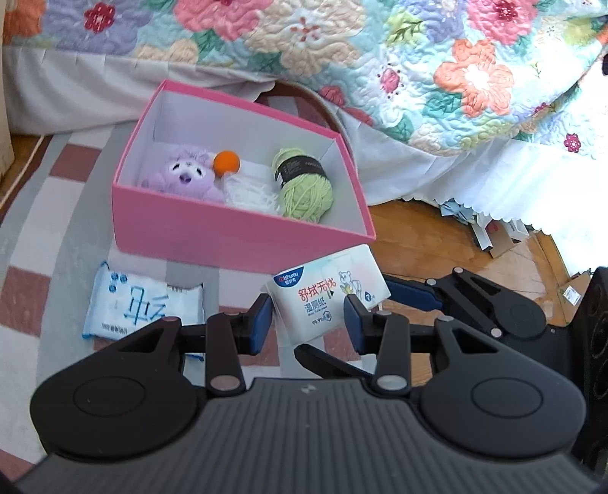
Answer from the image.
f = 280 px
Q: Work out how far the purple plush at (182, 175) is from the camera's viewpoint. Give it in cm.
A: Close to 32 cm.
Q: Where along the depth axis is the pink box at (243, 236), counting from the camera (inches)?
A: I'd say 11 in.
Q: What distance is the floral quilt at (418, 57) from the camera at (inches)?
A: 14 in, roughly.
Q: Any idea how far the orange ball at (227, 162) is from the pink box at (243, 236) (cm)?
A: They're about 15 cm apart.
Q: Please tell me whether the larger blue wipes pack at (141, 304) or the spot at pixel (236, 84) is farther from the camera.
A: That's the spot at pixel (236, 84).
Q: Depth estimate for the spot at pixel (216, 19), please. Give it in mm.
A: Looks like 313 mm.
